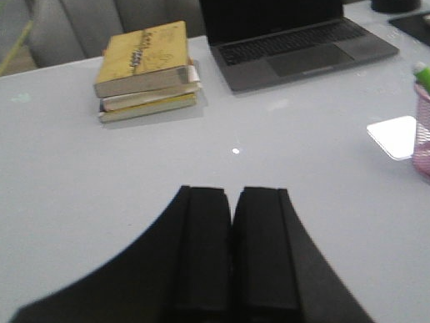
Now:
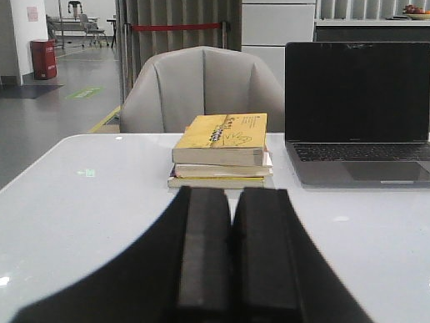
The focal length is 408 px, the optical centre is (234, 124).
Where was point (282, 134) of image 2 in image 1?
[204, 38]
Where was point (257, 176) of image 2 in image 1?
[186, 93]
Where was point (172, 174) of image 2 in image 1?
[101, 109]
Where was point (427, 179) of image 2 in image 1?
[345, 61]
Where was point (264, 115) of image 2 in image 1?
[182, 24]
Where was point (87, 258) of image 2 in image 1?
[36, 217]
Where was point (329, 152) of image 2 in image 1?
[253, 49]
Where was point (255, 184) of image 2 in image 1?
[187, 102]
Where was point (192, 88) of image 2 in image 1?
[101, 0]
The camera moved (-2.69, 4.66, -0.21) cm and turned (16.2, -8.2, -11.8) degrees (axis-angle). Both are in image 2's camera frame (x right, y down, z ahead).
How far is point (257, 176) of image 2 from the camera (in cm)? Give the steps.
In image 1: (186, 93)
Lens distortion: small
Without the rotation = (186, 93) rotated by (-16.2, 8.2, 11.8) degrees = (240, 206)
Shift in y = 206 - 176 = 30 px
Pixels from centre = 206 - 124 = 82 px
Depth = (focal length * move down - pixels from centre * move ahead) / shift = (408 * 4.66 - 82 * (-0.21)) / 30 = (1901.28 - (-17.22)) / 30 = 1918.5 / 30 = 64.0 cm
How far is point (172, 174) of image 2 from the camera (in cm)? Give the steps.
In image 1: (101, 109)
Lens distortion: small
Without the rotation = (101, 109) rotated by (-16.2, 8.2, 11.8) degrees = (155, 203)
Shift in y = 203 - 174 = 29 px
Pixels from centre = 203 - 124 = 79 px
Depth = (focal length * move down - pixels from centre * move ahead) / shift = (408 * 4.66 - 79 * (-0.21)) / 29 = (1901.28 - (-16.59)) / 29 = 1917.87 / 29 = 66.1 cm
